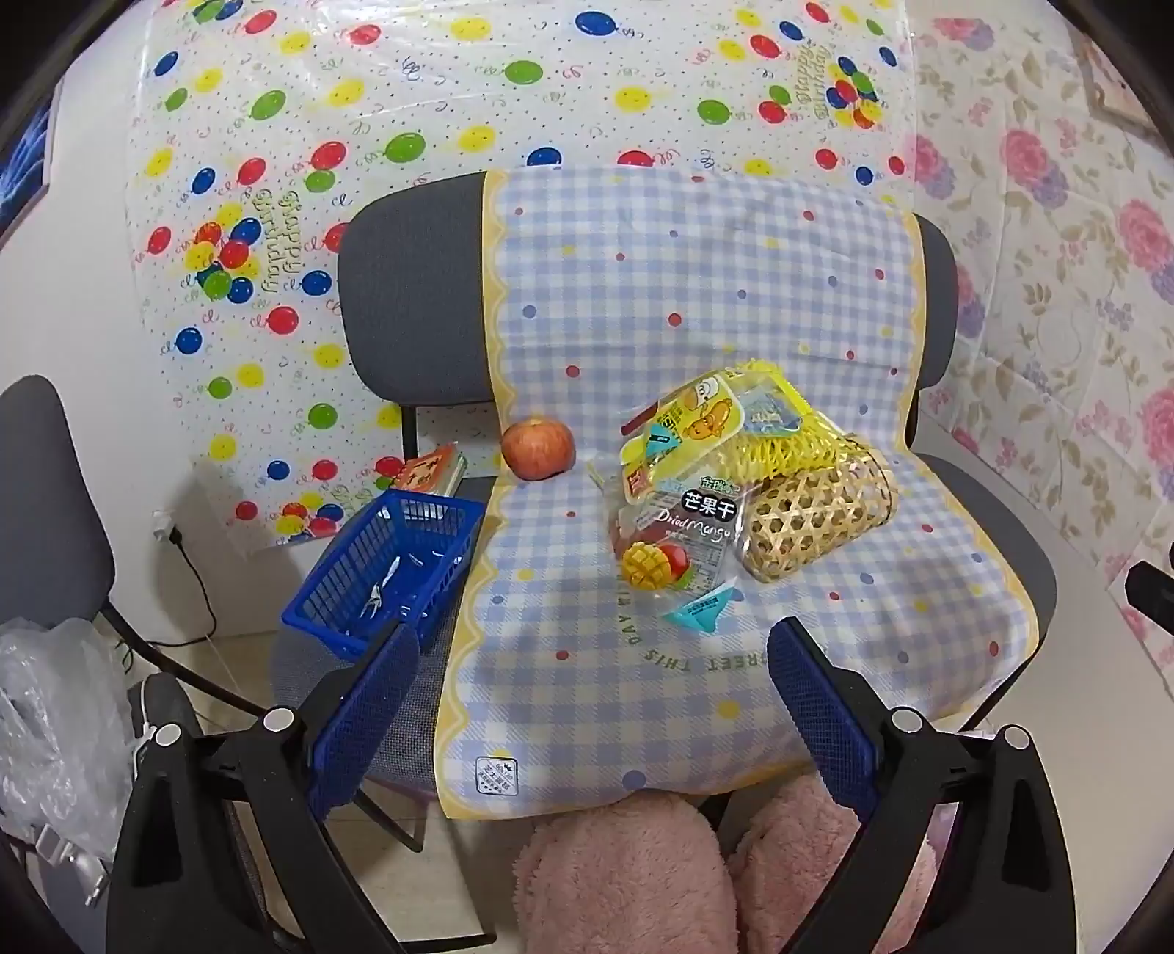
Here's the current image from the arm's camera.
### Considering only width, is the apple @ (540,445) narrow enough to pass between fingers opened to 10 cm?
Yes.

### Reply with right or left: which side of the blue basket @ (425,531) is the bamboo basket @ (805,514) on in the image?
Right.

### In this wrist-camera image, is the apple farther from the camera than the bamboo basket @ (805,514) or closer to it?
Farther.

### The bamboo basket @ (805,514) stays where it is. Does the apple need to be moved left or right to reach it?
Right.

